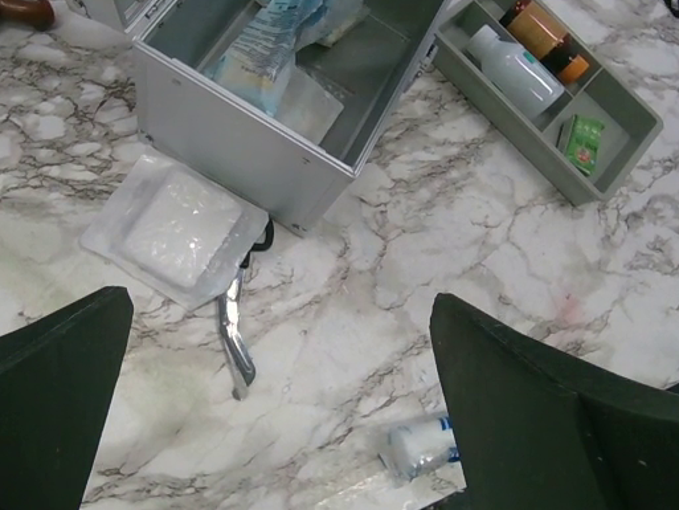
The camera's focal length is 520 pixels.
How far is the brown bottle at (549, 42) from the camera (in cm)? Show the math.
Real size ≈ 9.8 cm
Endpoints: (513, 6), (582, 75)
Size in pixels = sqrt((582 - 513)^2 + (75 - 6)^2) = 98 px
Depth = focal length * real size / size in pixels = 520 * 9.8 / 98 = 52.0 cm
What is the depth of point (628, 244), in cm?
51.3
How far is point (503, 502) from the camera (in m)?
0.095
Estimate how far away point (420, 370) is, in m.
0.415
